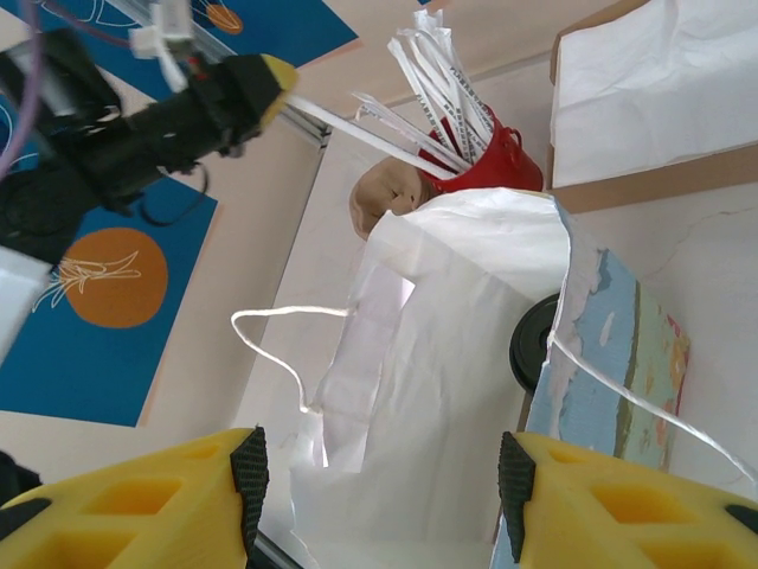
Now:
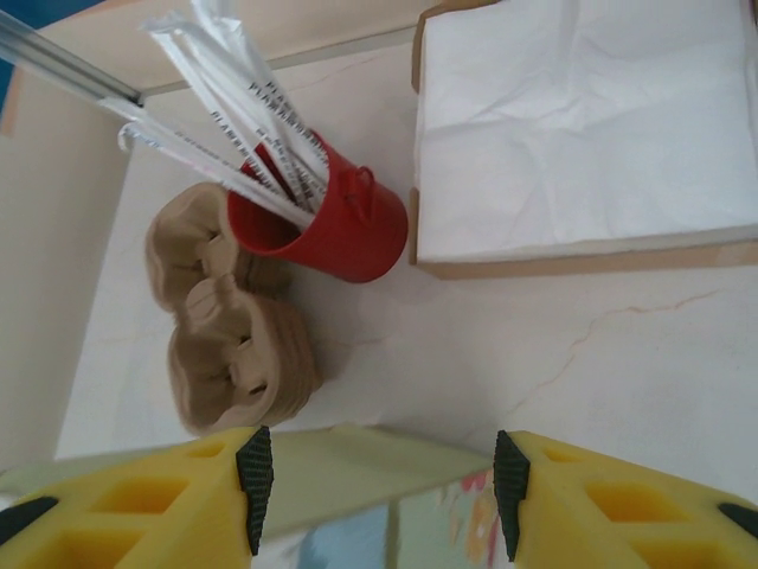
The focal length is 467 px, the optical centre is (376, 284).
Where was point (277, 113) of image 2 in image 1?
[463, 86]
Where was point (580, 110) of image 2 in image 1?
[678, 77]
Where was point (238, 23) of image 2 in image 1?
[449, 30]
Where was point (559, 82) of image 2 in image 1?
[661, 62]
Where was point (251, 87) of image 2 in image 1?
[451, 68]
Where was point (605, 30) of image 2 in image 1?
[698, 24]
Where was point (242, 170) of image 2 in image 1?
[429, 135]
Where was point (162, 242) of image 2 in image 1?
[362, 197]
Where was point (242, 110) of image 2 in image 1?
[437, 92]
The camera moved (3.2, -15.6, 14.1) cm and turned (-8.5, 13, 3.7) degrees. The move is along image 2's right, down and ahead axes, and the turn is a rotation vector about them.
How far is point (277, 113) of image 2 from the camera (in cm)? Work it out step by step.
Same point in image 1: (463, 86)
Lens distortion: small
With the camera's turn undone = (463, 86) rotated by (8.5, -13, -3.7) degrees = (342, -1)
Parallax in y = -1 - 113 = -114 px
Pixels from centre = -1 - 284 = -285 px
Depth = (focal length · move down - pixels from centre · move ahead) / parallax = (467 · (-15.6) - (-285) · 14.1) / (-114) = (-7285.2 - (-4018.5)) / (-114) = -3266.7 / (-114) = 28.7 cm
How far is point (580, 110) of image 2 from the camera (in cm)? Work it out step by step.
Same point in image 1: (678, 77)
Lens distortion: small
With the camera's turn undone = (678, 77) rotated by (8.5, -13, -3.7) degrees = (547, 1)
Parallax in y = 1 - 110 = -109 px
Pixels from centre = 1 - 284 = -283 px
Depth = (focal length · move down - pixels from centre · move ahead) / parallax = (467 · (-15.6) - (-283) · 14.1) / (-109) = (-7285.2 - (-3990.3)) / (-109) = -3294.9 / (-109) = 30.2 cm
